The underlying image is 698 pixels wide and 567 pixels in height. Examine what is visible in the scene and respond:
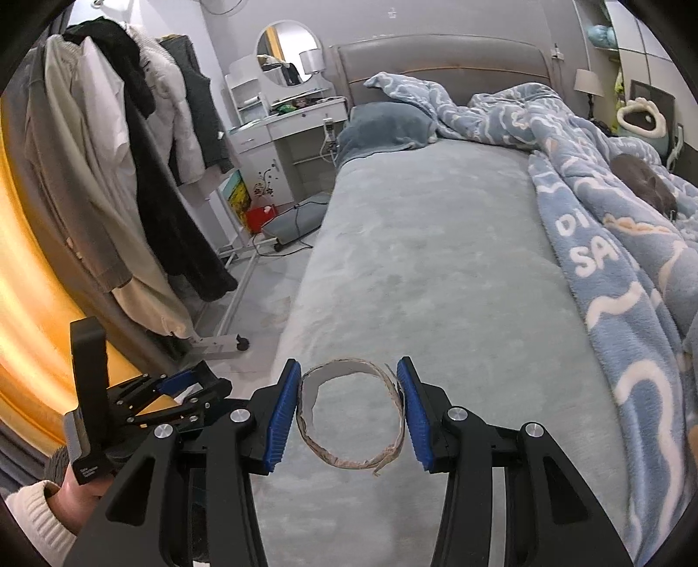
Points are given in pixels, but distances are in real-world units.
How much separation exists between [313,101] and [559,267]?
168.7 cm

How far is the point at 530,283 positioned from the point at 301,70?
6.171ft

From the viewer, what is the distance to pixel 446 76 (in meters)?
1.146

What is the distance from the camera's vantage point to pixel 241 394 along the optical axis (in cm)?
78.7

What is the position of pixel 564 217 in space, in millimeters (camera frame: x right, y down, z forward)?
(322, -114, 291)

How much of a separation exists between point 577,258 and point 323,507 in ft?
1.252

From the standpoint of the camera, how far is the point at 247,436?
0.228ft

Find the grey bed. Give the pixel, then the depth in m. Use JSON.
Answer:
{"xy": [436, 271], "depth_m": 0.337}

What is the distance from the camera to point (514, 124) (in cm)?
59.3

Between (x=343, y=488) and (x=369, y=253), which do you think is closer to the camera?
(x=343, y=488)

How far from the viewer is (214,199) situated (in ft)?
4.136

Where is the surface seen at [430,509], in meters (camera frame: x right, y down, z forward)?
(0.060, 0.158, 0.143)

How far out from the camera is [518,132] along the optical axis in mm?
594

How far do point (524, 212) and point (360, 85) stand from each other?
141.3 centimetres

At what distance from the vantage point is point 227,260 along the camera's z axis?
141.8 cm

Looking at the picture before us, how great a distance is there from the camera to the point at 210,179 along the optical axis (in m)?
1.011

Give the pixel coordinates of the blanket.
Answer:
[610,244]

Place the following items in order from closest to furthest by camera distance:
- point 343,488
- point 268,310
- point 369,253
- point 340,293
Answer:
point 343,488
point 340,293
point 369,253
point 268,310

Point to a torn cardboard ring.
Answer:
(350,416)

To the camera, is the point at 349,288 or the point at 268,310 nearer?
the point at 349,288
